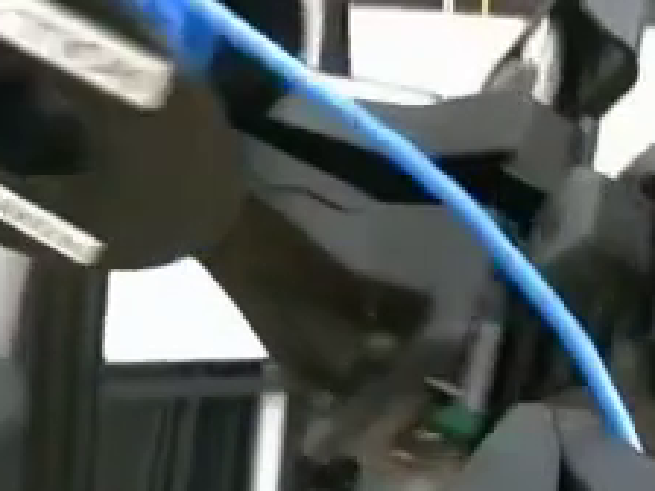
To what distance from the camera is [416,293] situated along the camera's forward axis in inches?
6.78

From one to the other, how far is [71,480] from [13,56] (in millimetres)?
519

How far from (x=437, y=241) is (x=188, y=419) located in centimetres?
288.4

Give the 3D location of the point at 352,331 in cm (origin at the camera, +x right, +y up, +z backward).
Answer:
(0.5, -1.6, -17.5)

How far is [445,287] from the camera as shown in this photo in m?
0.171

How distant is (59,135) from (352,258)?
0.186 ft

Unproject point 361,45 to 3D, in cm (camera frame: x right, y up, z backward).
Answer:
(13.5, 72.2, -346.5)

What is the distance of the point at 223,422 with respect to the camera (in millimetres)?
3124

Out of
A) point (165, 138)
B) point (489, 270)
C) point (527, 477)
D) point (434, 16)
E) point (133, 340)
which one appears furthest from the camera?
point (434, 16)

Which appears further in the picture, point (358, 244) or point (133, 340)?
point (133, 340)

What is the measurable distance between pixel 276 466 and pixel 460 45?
1.638 meters

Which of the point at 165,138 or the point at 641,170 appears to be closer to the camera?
the point at 165,138

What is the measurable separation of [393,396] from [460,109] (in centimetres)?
5.9

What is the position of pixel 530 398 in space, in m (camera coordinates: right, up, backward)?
(0.037, -0.027, -0.165)

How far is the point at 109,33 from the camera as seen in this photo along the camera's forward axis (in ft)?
0.408

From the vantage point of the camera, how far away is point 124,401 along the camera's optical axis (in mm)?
2785

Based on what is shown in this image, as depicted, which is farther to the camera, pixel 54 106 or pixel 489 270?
pixel 489 270

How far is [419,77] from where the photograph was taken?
3396 mm

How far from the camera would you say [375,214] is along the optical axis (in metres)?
0.174

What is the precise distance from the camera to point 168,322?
9.200ft

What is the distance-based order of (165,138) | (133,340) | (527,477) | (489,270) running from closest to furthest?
(527,477) → (165,138) → (489,270) → (133,340)

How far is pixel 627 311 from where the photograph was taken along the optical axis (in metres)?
0.170

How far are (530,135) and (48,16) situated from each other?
9.4cm
